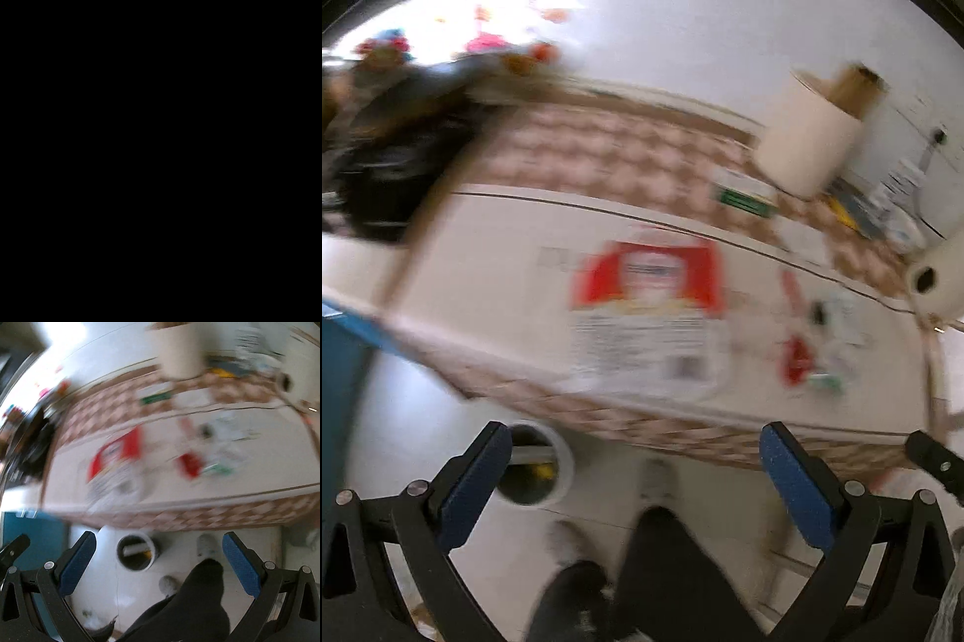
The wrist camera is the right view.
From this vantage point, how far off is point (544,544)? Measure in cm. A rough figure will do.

78 cm

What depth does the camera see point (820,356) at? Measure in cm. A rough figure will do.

35 cm

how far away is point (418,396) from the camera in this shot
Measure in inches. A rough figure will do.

35 in

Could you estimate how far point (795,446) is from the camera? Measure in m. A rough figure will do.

0.08 m

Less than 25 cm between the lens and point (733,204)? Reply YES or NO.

NO

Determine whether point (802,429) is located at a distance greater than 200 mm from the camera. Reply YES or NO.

YES

